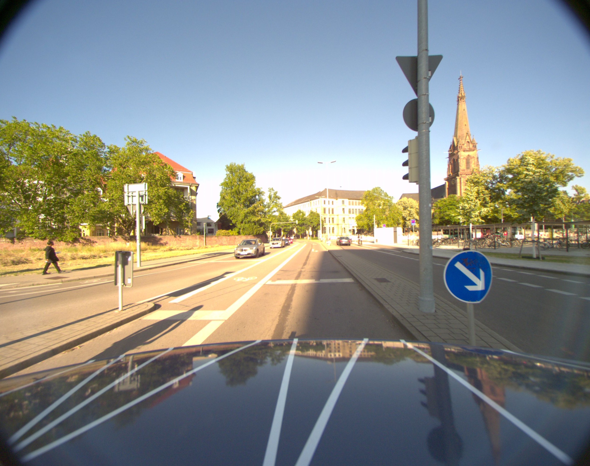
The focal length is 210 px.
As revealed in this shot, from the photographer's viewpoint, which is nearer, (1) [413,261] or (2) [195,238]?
(1) [413,261]

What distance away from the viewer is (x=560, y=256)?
15.2 metres

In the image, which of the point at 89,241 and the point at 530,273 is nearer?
the point at 530,273

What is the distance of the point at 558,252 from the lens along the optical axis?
17152mm

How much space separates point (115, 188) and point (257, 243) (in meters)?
28.7

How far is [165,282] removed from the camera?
893 cm

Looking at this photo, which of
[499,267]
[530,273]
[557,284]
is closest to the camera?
[557,284]

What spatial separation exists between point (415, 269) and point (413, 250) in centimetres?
1226

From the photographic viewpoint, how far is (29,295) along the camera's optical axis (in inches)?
288

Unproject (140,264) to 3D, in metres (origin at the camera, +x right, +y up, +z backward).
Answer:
(-9.51, -1.80, -12.64)

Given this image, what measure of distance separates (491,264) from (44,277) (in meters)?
22.1

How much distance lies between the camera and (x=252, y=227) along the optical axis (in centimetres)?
5127

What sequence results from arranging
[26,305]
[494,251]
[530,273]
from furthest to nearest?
[494,251] → [530,273] → [26,305]

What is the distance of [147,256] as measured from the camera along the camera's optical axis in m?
19.4

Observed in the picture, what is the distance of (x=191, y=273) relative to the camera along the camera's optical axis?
35.7ft

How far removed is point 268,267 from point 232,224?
216 feet

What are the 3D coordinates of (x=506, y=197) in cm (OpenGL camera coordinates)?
(4985, 903, -4919)

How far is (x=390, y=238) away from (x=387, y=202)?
46905mm

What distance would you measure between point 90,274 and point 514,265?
2166 cm

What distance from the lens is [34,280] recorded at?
9548 millimetres

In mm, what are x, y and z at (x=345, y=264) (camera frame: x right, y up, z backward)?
(2523, -1515, -10655)

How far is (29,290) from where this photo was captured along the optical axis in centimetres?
806

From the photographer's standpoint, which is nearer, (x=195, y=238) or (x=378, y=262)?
(x=378, y=262)
